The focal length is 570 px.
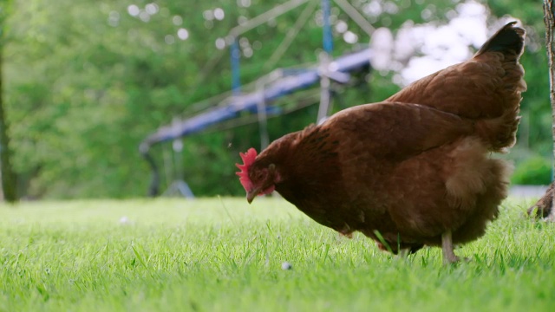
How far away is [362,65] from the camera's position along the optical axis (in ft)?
36.2

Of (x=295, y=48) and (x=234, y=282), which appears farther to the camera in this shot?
(x=295, y=48)

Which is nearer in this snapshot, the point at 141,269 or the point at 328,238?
the point at 141,269

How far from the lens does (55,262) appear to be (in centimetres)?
318

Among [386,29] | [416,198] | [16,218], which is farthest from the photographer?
[386,29]

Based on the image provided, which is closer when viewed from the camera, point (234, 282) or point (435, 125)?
point (234, 282)

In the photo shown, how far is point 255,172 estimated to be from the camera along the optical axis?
2797mm

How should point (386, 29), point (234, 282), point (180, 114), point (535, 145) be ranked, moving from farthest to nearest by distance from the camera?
point (535, 145) → point (180, 114) → point (386, 29) → point (234, 282)

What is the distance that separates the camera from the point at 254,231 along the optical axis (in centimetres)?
400

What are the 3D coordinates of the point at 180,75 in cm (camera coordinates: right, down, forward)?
(-360, -299, 2111)

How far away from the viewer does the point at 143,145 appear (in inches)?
607

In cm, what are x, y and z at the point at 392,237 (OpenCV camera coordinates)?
(57, 40, 280)

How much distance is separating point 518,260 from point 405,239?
1.69 ft

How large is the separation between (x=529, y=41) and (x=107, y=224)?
1894cm

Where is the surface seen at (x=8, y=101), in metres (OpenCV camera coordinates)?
(-10.16, -2.05, 21.41)

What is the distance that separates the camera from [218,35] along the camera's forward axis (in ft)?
67.8

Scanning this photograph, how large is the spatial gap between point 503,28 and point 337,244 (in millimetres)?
1561

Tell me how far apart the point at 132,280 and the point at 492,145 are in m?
1.94

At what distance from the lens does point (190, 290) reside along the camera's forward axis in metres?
2.07

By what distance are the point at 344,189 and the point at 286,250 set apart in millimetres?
591

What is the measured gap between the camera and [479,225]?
277 cm

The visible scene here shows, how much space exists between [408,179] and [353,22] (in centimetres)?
1858

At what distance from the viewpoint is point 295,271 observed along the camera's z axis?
7.91ft
